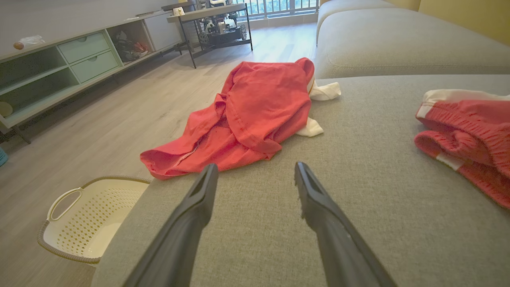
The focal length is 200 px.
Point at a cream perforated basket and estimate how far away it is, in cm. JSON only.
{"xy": [75, 235], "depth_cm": 57.4}
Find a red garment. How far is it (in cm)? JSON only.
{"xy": [236, 132], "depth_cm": 25.3}
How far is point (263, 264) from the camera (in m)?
0.158
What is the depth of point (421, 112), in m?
0.216
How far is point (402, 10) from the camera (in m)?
1.004
